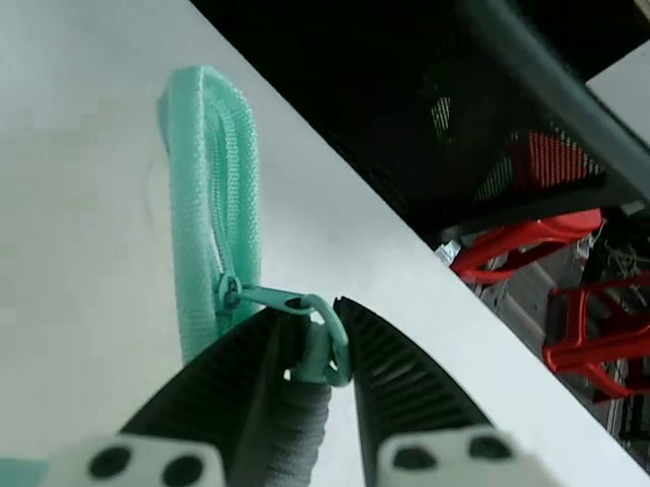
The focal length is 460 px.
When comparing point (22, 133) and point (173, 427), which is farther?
point (22, 133)

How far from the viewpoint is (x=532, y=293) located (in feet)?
6.111

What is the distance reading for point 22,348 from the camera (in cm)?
25.1

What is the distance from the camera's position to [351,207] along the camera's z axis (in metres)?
0.419

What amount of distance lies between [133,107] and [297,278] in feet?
0.574

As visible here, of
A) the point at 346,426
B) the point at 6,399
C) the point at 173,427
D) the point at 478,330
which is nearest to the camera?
the point at 173,427

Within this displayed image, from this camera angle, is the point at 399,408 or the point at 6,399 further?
the point at 6,399

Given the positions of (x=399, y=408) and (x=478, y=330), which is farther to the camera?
(x=478, y=330)

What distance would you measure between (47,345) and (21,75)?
7.04 inches

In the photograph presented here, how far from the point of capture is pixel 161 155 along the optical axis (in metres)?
0.335

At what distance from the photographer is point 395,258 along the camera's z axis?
0.427 m

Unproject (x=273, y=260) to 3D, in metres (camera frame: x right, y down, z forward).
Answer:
(-0.048, 0.013, 0.356)

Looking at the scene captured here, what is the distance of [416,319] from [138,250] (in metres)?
0.243

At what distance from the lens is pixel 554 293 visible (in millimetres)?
1937

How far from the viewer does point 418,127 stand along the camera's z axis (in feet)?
1.505

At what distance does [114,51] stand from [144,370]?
0.235m

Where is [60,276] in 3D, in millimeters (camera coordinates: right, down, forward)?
(-163, 19, 273)

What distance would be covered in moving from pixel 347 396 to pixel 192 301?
9.75 inches

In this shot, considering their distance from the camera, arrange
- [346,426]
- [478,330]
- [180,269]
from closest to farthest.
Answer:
[180,269] < [346,426] < [478,330]

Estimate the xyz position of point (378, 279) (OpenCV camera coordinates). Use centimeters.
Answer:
(3.9, 3.2, 40.7)

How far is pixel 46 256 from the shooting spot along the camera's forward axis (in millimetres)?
273

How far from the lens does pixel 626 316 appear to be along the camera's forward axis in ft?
6.045

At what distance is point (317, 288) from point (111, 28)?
0.253m
